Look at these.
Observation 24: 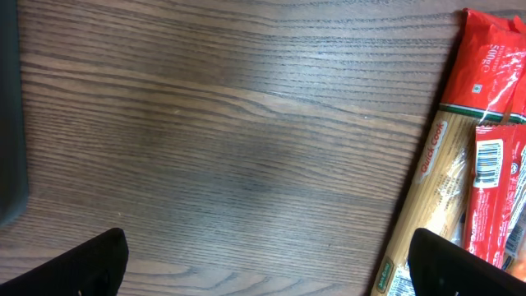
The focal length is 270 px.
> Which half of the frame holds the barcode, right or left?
Right.
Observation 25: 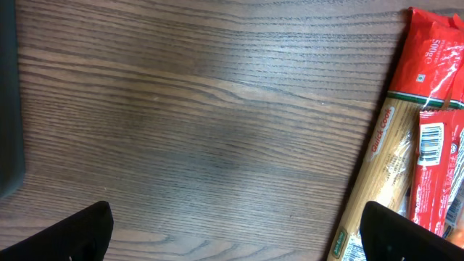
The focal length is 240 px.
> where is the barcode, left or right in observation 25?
Right.
